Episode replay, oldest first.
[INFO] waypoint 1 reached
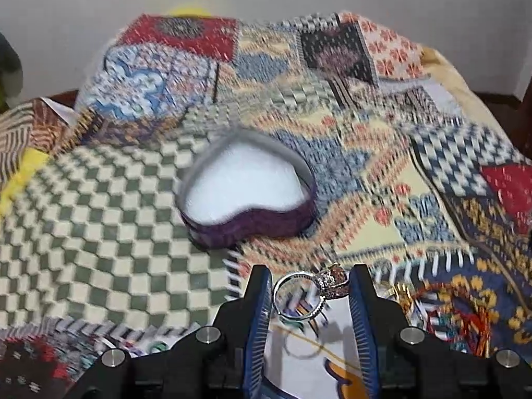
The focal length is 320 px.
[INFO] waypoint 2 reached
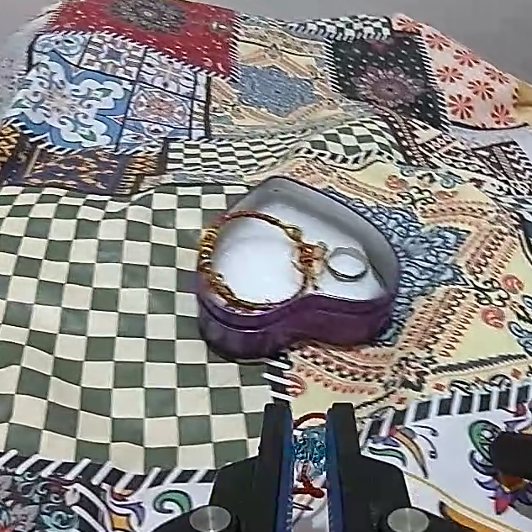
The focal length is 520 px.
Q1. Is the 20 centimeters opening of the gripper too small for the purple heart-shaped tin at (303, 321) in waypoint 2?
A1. nope

